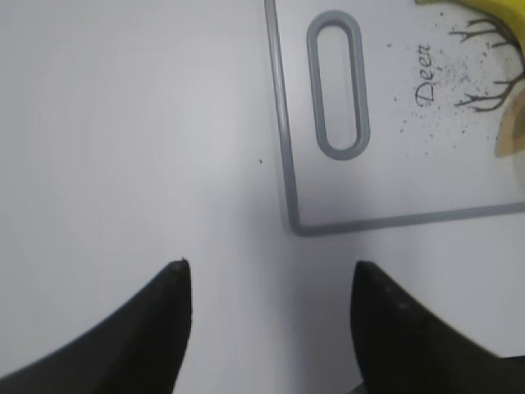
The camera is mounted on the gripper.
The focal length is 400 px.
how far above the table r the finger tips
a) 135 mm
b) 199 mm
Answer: b
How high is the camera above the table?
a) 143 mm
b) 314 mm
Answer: b
